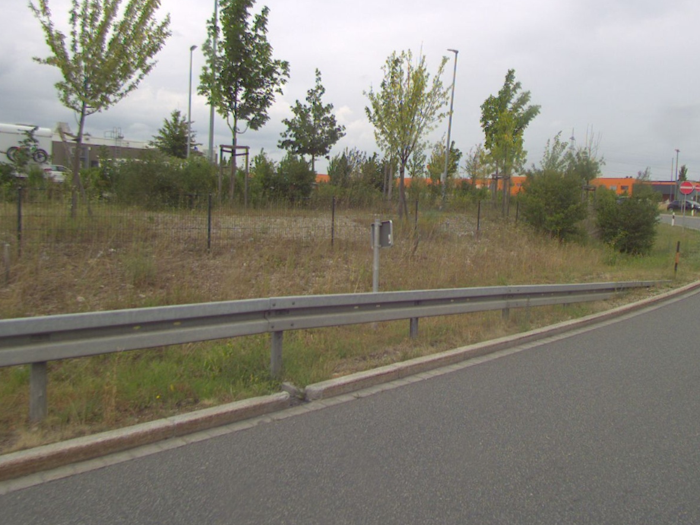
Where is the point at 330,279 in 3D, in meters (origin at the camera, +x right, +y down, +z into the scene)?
(-0.33, 0.28, 10.28)

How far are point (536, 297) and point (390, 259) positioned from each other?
407 centimetres

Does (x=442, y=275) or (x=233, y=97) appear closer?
(x=442, y=275)

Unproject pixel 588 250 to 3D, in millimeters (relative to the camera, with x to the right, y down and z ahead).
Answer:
(7580, -346, 18433)

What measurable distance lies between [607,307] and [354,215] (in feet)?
32.8

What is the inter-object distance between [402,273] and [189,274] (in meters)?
4.14

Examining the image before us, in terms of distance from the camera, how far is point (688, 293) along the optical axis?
1205cm

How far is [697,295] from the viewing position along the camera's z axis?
1169cm

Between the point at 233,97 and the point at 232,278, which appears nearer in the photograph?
the point at 232,278

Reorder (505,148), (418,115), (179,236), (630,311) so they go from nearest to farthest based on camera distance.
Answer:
(630,311) < (179,236) < (418,115) < (505,148)

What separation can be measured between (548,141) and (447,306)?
4847 centimetres

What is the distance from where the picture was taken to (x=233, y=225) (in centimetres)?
1346

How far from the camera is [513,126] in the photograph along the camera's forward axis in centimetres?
2250

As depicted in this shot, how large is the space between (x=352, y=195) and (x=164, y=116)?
18951 mm

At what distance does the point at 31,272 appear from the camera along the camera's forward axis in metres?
8.12

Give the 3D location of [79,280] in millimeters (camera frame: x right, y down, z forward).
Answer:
(-3892, 230, 8699)

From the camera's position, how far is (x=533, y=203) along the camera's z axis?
66.0ft

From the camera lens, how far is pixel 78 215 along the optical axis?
11117mm

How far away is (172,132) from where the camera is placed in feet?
118

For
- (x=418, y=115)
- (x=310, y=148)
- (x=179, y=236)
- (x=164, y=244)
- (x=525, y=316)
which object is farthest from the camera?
(x=310, y=148)

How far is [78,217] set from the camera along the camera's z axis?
36.1ft

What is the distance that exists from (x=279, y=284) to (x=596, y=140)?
981 inches

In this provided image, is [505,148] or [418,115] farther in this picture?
[505,148]
